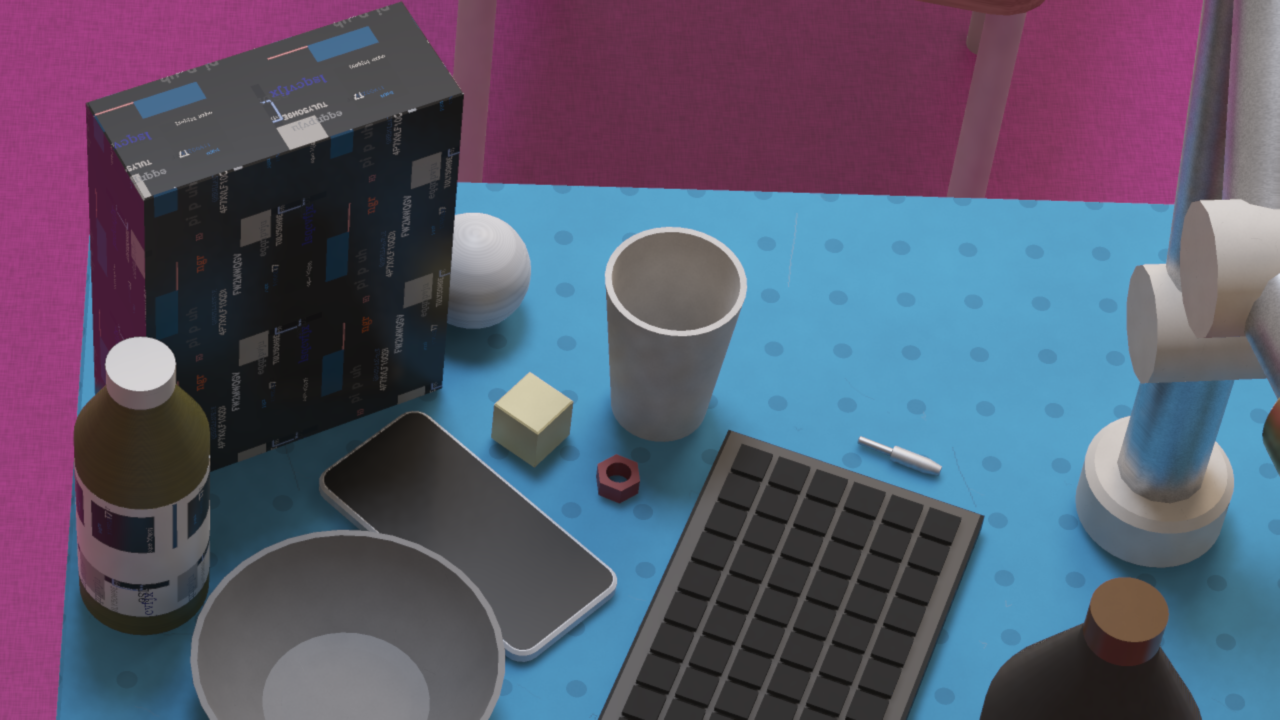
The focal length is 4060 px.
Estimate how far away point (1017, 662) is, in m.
1.59
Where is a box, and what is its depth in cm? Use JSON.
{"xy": [282, 227], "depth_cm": 181.4}
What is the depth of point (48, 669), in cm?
297.4
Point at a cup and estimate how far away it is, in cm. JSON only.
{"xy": [669, 328], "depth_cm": 196.7}
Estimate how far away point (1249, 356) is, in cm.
182.8
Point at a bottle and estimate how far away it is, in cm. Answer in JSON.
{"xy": [142, 494], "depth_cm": 178.1}
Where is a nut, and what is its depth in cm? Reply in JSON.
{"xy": [618, 469], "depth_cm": 194.2}
